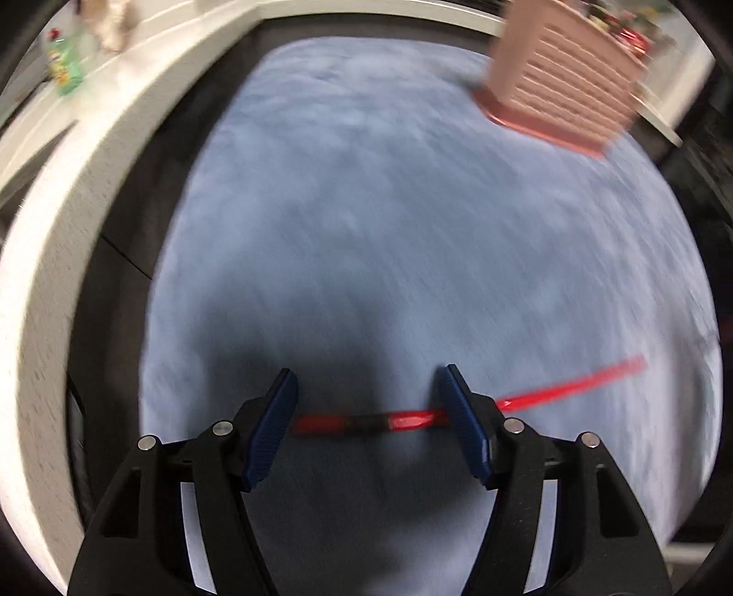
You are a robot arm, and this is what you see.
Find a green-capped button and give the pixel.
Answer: I don't see the green-capped button anywhere in the frame.
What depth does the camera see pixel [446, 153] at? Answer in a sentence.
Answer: I'd estimate 0.174 metres.
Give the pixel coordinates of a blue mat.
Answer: [389, 206]
